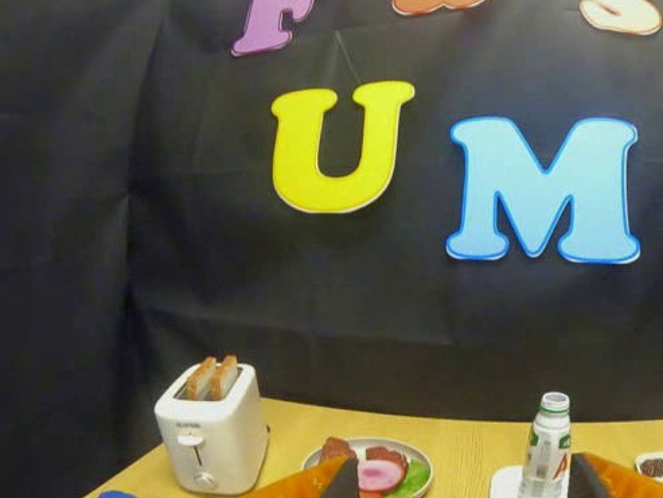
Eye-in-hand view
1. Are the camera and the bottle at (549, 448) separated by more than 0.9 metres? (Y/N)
N
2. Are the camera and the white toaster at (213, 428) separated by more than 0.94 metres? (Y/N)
N
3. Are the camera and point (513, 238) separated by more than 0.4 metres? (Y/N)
Y
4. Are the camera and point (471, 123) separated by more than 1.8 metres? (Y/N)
N
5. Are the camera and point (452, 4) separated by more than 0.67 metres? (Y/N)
Y
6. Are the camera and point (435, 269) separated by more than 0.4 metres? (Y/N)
Y
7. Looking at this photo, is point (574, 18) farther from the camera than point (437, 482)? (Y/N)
Y
